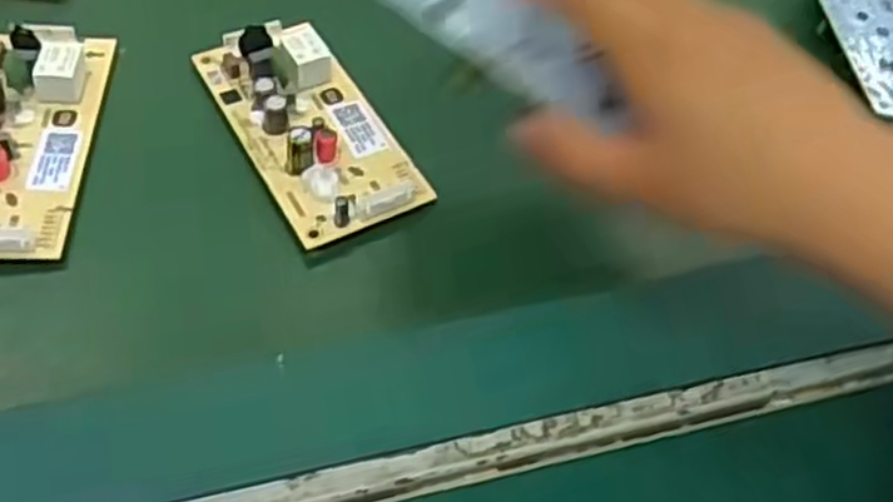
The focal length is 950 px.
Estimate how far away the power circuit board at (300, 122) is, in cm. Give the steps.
Opposite edges: (250, 27), (375, 225)
Actual span ≈ 9.4 cm
Span in pixels = √((375 - 250)² + (225 - 27)²) = 234 px
Distance from the camera = focal length · actual span / span in pixels = 950 · 9.4 / 234 = 38.2 cm
